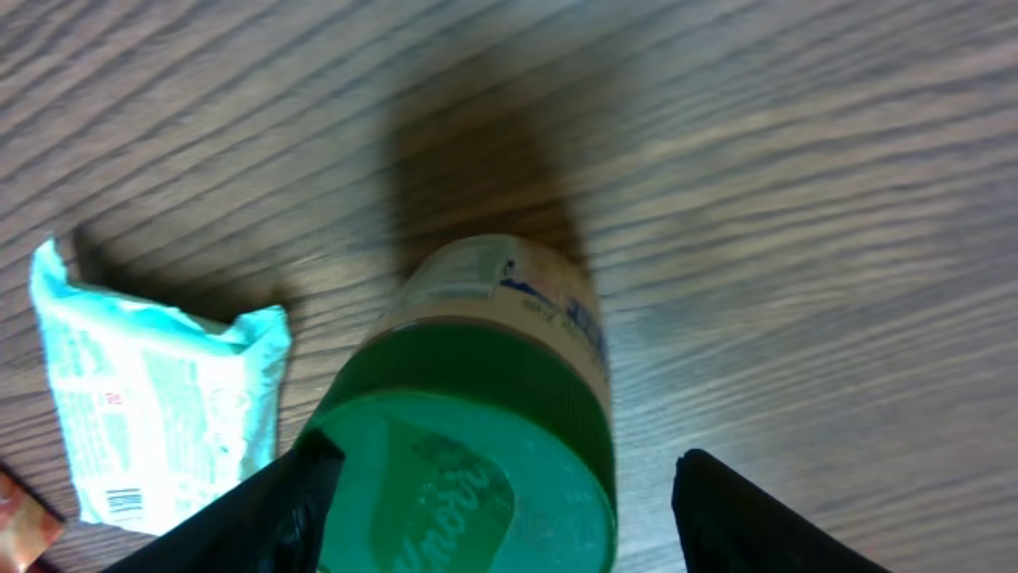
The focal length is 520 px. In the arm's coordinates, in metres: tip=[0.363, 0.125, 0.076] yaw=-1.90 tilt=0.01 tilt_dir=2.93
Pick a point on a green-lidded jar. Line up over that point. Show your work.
Green-lidded jar: pixel (465, 411)
Where the gripper would land: (503, 474)
Gap right in the image ≈ -0.006 m
Gap up in the image ≈ 0.017 m
Image right, in the arm's axes = (cos(yaw), sin(yaw)) = (cos(-1.90), sin(-1.90)) = (-0.323, -0.946)
Image up, in the arm's axes = (-sin(yaw), cos(yaw)) = (0.946, -0.323)
Move = gap right · image right + gap up · image up = -0.006 · (-0.323, -0.946) + 0.017 · (0.946, -0.323) = (0.018, 0.000) m
Goal = tip + move = (0.363, 0.125) + (0.018, 0.000) = (0.381, 0.125) m
Distance to move = √(0.018² + 0.000²) = 0.018 m
Lined up to begin with (within 0.02 m)? 0.018 < 0.02, so yes
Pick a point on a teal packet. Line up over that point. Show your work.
Teal packet: pixel (164, 376)
Where the gripper would land: (503, 474)
Gap right in the image ≈ -0.102 m
Gap up in the image ≈ -0.020 m (measured parallel to the ground, though from here the point appears above the landing spot)
Image right, in the arm's axes = (cos(yaw), sin(yaw)) = (cos(-1.90), sin(-1.90)) = (-0.323, -0.946)
Image up, in the arm's axes = (-sin(yaw), cos(yaw)) = (0.946, -0.323)
Move = gap right · image right + gap up · image up = -0.102 · (-0.323, -0.946) + (-0.020) · (0.946, -0.323) = (0.014, 0.103) m
Goal = tip + move = (0.363, 0.125) + (0.014, 0.103) = (0.377, 0.228) m
Distance to move = √(0.014² + 0.103²) = 0.104 m
Lined up to begin with (within 0.02 m)? 0.104 ≥ 0.02, so no
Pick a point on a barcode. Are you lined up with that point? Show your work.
Barcode: pixel (121, 498)
Where the gripper would land: (503, 474)
Gap right in the image ≈ -0.143 m
Gap up in the image ≈ -0.084 m
Image right, in the arm's axes = (cos(yaw), sin(yaw)) = (cos(-1.90), sin(-1.90)) = (-0.323, -0.946)
Image up, in the arm's axes = (-sin(yaw), cos(yaw)) = (0.946, -0.323)
Move = gap right · image right + gap up · image up = -0.143 · (-0.323, -0.946) + (-0.084) · (0.946, -0.323) = (-0.033, 0.162) m
Goal = tip + move = (0.363, 0.125) + (-0.033, 0.162) = (0.330, 0.287) m
Distance to move = √((-0.033)² + 0.162²) = 0.165 m
Lined up (within 0.02 m)? 0.165 ≥ 0.02, so no
